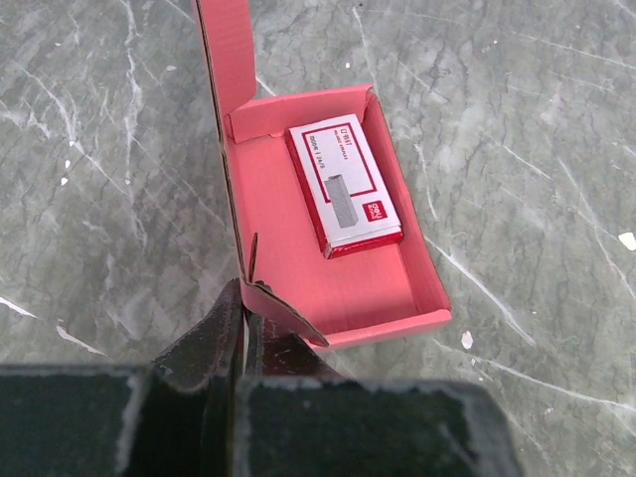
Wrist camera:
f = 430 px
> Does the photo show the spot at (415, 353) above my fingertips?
no
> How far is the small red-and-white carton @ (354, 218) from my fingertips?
80 mm
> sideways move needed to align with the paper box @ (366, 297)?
right: 53 mm
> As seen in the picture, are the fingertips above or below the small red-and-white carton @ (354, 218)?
below
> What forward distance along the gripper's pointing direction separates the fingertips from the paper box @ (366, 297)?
31 mm
